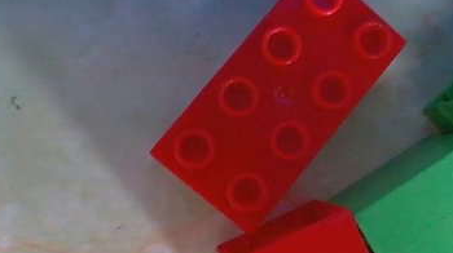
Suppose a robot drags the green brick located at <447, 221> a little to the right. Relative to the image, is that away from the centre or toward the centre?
away from the centre
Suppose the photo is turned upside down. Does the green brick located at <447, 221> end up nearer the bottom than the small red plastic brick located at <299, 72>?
no
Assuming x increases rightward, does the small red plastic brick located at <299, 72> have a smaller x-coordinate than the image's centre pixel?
no
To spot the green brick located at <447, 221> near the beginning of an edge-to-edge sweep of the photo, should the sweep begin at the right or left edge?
right
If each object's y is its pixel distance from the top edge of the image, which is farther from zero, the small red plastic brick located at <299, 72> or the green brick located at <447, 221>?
the green brick
